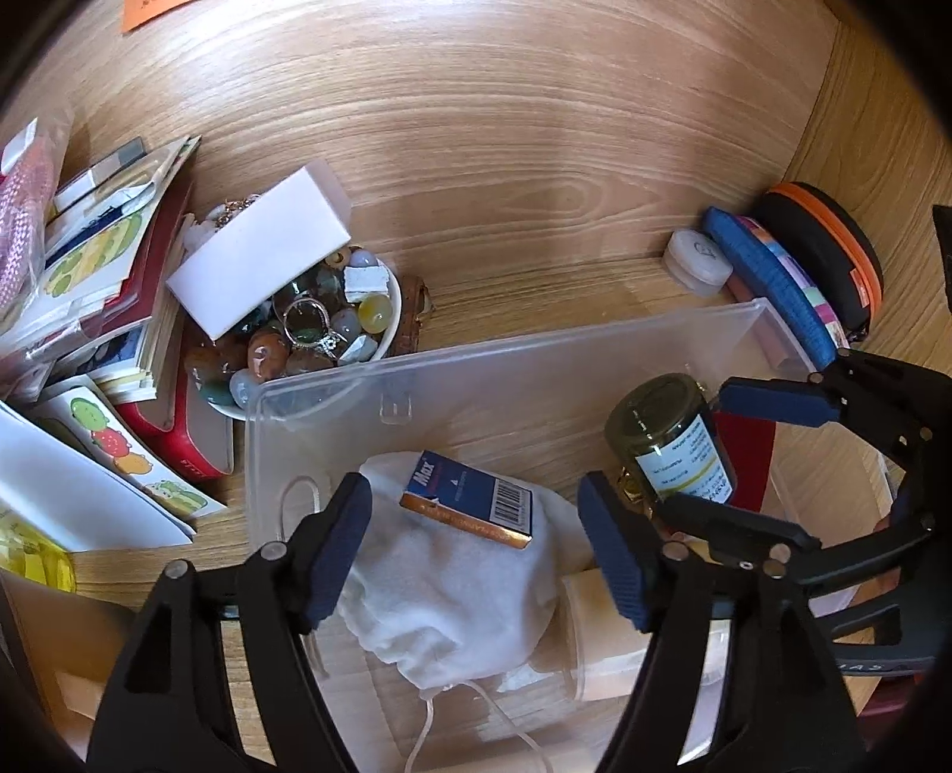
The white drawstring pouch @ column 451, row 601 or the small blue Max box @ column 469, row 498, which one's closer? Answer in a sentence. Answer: Of the small blue Max box @ column 469, row 498 and the white drawstring pouch @ column 451, row 601, the shallower in depth is the white drawstring pouch.
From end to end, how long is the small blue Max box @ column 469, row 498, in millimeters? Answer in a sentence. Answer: The longest measurement of the small blue Max box @ column 469, row 498 is around 46 mm.
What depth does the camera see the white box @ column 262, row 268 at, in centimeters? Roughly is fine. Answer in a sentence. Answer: Relative to the camera, the white box @ column 262, row 268 sits at a depth of 11 cm.
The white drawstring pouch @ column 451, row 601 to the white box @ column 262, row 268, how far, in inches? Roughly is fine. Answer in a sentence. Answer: The real-world distance between the white drawstring pouch @ column 451, row 601 and the white box @ column 262, row 268 is approximately 5 in.
